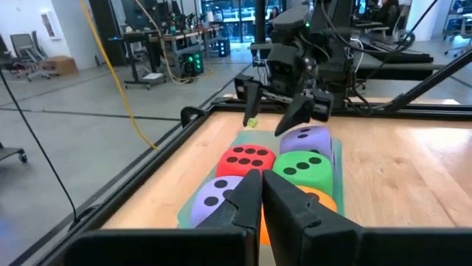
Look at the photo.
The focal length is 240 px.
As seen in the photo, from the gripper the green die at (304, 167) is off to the right.
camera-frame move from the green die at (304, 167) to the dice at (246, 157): 76 mm left, 9 mm up and 38 mm forward
